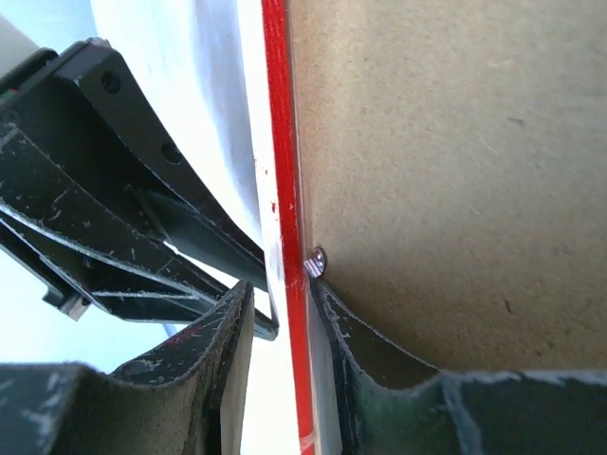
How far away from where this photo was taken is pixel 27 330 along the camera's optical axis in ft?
2.166

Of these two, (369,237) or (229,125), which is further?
(229,125)

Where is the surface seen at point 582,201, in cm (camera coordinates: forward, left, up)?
(6.5, -4.4, 0.4)

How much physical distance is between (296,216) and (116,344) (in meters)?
0.751

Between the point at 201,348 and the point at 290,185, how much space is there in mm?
68

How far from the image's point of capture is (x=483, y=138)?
0.077 meters

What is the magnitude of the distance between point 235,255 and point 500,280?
0.389ft

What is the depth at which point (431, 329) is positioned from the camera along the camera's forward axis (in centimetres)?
10.3

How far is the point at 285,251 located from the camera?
0.148 meters

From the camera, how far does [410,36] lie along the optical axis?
8.4 cm

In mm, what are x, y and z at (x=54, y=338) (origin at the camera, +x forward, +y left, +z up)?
(692, 432, -193)

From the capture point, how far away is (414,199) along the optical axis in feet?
0.311

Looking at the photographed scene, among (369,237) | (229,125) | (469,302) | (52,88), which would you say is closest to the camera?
(469,302)

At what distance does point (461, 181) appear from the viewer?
8.3 centimetres

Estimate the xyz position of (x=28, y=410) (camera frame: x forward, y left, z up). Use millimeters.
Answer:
(30, 21, -14)

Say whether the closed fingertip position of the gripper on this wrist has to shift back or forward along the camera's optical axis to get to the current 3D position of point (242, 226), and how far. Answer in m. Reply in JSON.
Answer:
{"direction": "forward", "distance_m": 0.069}

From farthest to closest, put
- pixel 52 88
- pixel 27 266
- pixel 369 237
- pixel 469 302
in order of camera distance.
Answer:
pixel 27 266 → pixel 52 88 → pixel 369 237 → pixel 469 302

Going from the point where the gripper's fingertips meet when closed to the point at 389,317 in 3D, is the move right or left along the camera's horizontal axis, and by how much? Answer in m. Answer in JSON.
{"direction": "right", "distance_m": 0.032}

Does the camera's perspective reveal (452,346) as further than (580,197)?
Yes

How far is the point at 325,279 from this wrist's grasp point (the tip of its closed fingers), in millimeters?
17

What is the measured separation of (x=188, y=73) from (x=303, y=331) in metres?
0.165

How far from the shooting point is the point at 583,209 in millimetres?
65

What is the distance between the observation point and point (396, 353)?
0.084 m

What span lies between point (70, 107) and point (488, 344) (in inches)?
6.07

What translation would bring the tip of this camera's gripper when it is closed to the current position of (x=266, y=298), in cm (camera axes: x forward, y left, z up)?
(4.0, 0.9, -1.1)

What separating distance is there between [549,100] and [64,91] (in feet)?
0.489

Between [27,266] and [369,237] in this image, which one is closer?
[369,237]
